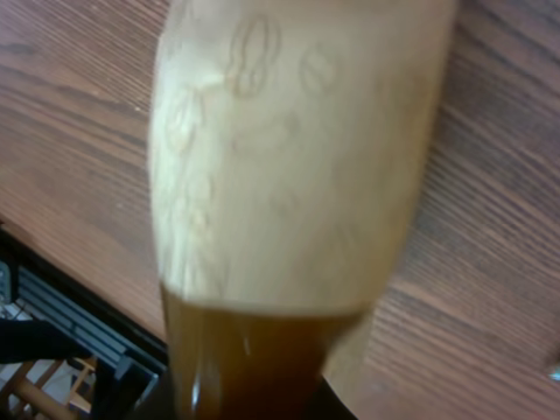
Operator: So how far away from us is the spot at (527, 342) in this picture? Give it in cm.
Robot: 22.1cm.
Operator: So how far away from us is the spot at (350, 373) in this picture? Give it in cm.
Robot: 28.3cm.
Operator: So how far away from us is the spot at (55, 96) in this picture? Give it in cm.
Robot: 25.4cm.
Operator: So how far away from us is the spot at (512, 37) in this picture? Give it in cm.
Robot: 15.6cm.
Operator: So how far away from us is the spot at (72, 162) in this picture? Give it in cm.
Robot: 28.0cm.
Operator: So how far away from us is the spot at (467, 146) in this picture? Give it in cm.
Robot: 18.2cm.
